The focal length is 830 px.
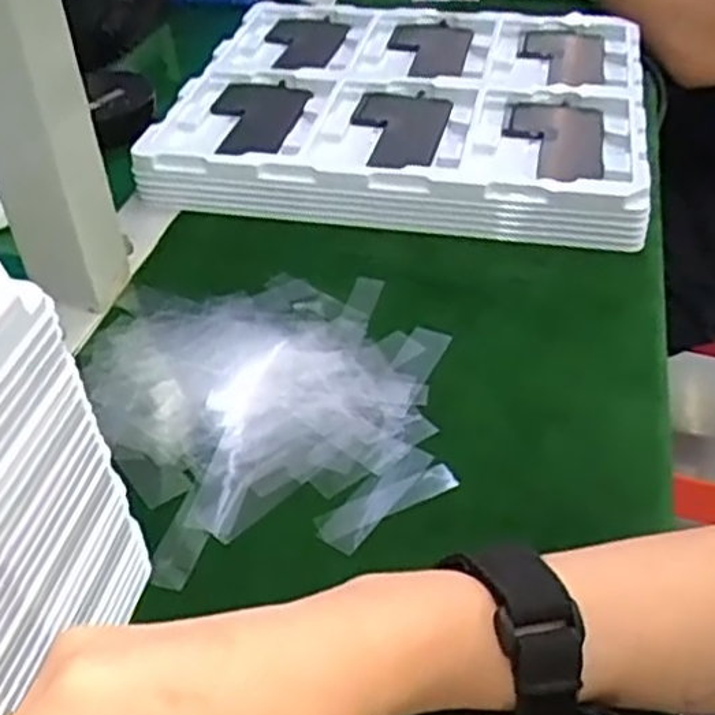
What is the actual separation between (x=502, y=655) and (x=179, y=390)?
228mm

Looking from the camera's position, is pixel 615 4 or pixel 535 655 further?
pixel 615 4

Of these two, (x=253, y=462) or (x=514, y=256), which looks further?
(x=514, y=256)

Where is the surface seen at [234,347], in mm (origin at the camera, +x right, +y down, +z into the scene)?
(-64, -5, 431)

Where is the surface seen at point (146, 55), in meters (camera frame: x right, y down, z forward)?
(-0.214, -0.306, 0.860)

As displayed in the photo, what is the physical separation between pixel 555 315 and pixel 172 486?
0.718 ft

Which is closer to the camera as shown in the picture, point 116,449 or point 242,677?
point 242,677

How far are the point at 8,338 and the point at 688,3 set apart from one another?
570 millimetres

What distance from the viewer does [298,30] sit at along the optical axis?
27.42 inches

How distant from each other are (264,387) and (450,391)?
0.09 m

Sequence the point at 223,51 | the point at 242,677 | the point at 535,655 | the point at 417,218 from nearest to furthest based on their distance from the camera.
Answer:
1. the point at 242,677
2. the point at 535,655
3. the point at 417,218
4. the point at 223,51

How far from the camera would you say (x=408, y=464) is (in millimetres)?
373

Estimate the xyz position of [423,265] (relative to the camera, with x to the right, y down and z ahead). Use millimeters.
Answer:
(38, -53, 492)

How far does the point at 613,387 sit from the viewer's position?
1.324 feet

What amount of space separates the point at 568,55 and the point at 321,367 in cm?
35.8

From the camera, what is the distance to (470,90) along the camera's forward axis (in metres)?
0.58

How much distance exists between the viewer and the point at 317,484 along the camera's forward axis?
1.201ft

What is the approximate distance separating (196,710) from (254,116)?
45.3 cm

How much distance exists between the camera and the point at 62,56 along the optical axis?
0.39m

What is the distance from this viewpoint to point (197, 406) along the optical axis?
401mm

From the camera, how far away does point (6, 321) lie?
0.23 m

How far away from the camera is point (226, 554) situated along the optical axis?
1.120ft

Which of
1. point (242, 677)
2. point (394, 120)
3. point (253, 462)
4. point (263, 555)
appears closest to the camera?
point (242, 677)
